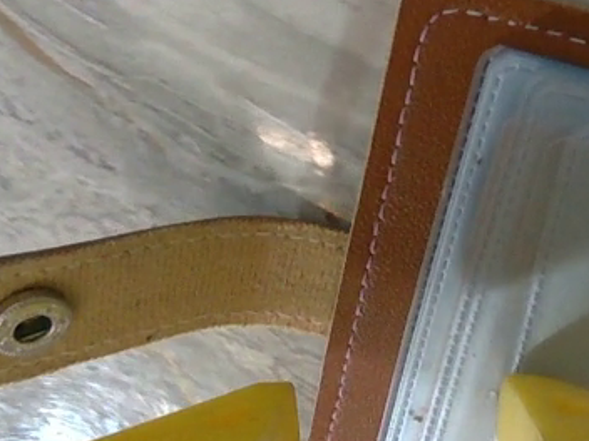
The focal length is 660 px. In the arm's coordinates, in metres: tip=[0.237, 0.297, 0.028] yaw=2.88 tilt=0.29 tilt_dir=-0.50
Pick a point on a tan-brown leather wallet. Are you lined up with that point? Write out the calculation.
Tan-brown leather wallet: at (136, 288)
Where the gripper would land: (413, 378)
Error right in the picture ≈ -0.037 m
Error up in the picture ≈ 0.018 m
Picture right, in the arm's axes = (cos(yaw), sin(yaw)) = (cos(2.88), sin(2.88)) = (-0.966, 0.259)
Picture up, in the arm's axes = (-sin(yaw), cos(yaw)) = (-0.259, -0.966)
Move = error right × picture right + error up × picture up = -0.037 × (-0.966, 0.259) + 0.018 × (-0.259, -0.966) = (0.031, -0.027) m
Goal = tip + move = (0.237, 0.297) + (0.031, -0.027) = (0.268, 0.270) m
Distance to move = √(0.031² + (-0.027)²) = 0.041 m
Lined up (within 0.02 m)? 0.041 ≥ 0.02, so no
